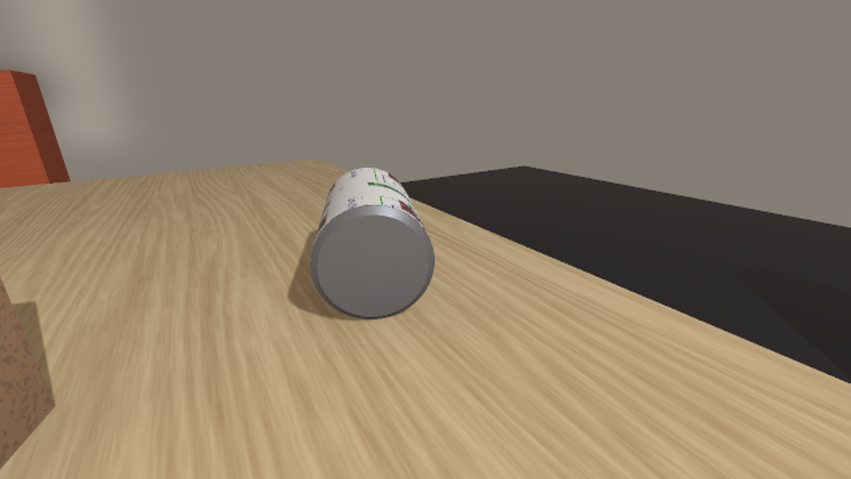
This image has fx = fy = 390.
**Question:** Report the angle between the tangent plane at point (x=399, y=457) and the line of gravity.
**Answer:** 90 deg

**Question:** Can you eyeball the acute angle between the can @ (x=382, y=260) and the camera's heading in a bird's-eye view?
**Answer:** 9 deg

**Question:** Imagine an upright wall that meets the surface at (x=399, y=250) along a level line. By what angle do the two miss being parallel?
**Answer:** 0 deg

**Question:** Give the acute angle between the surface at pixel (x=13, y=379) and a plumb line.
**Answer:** 0 deg

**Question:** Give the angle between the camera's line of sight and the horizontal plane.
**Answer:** 20 deg

